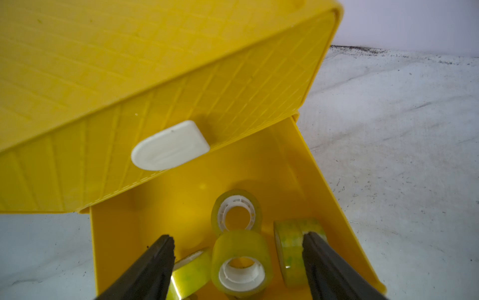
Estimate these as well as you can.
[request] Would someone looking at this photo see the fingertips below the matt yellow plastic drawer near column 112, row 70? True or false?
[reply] True.
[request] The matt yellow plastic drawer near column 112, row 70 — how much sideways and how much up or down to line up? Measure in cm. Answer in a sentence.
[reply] Move 5.3 centimeters left and 8.3 centimeters up to align with the matt yellow plastic drawer near column 112, row 70.
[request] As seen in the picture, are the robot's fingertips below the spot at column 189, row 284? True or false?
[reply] False.
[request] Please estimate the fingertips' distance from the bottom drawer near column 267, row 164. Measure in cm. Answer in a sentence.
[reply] I estimate 10.8 centimeters.
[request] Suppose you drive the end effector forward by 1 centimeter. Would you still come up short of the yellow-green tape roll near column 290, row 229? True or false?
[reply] True.
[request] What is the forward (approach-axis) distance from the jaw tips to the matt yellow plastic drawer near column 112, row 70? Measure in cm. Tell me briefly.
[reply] About 1.3 centimeters.
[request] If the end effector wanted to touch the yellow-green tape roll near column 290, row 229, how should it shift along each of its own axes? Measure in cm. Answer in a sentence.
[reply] The TCP reaches the yellow-green tape roll near column 290, row 229 after a tool-frame translation of 4.4 centimeters right, 3.3 centimeters down and 3.5 centimeters forward.
